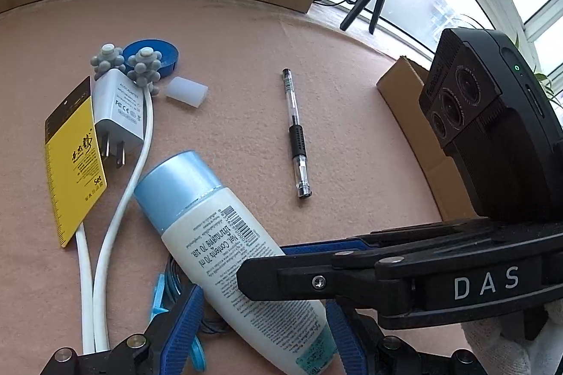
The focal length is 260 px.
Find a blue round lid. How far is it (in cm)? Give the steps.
Pixel: (181, 180)
Edge pixels: (143, 212), (206, 163)
Span in pixels = sqrt((206 - 143)^2 + (212 - 163)^2) = 80 px
Physical span: about 4.2 cm
Distance = focal length * physical span / span in pixels = 260 * 4.2 / 80 = 13.7 cm
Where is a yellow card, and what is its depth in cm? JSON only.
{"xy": [76, 178], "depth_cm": 11.3}
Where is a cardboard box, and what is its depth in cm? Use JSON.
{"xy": [401, 84], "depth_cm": 28.1}
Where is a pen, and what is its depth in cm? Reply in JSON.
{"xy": [296, 133], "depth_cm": 20.1}
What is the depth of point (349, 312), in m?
0.094
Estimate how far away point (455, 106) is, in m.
0.093
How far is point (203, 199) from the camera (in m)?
0.124
